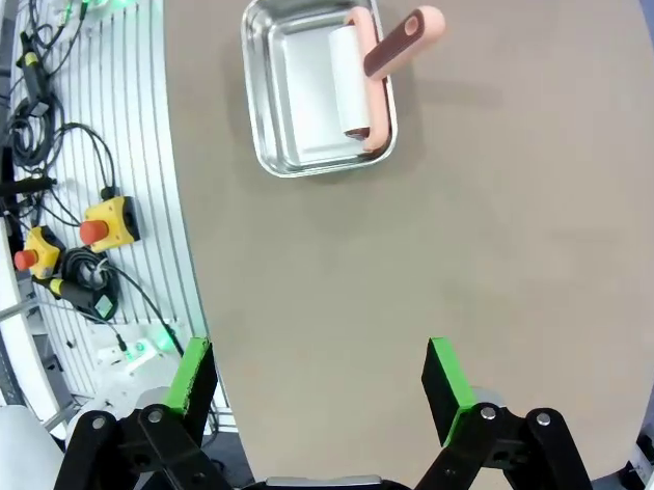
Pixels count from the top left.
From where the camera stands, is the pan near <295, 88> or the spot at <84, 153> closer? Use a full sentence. Between the spot at <84, 153> and the pan near <295, 88>, the nearer to the camera turns out to be the pan near <295, 88>.
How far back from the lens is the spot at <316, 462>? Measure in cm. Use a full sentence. Relative to the camera, the spot at <316, 462> sits at a depth of 45.5cm.
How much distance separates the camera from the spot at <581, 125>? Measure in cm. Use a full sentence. From the look of it, the spot at <581, 125> is 32.6cm from the camera.
